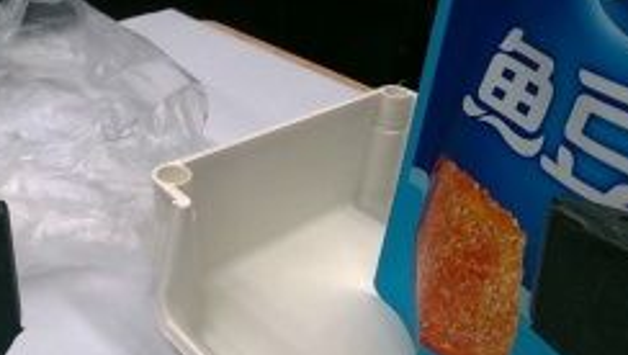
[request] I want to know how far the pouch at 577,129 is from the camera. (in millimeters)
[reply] Approximately 196 millimeters.
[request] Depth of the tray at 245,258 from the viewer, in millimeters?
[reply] Roughly 327 millimeters.
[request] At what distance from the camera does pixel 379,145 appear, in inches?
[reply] Around 14.6 inches.
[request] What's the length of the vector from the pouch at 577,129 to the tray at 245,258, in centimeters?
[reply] Just about 19.2 centimeters.
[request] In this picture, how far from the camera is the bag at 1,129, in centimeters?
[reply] Its depth is about 40.0 centimeters.
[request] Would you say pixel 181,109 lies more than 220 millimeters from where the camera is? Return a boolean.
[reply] True
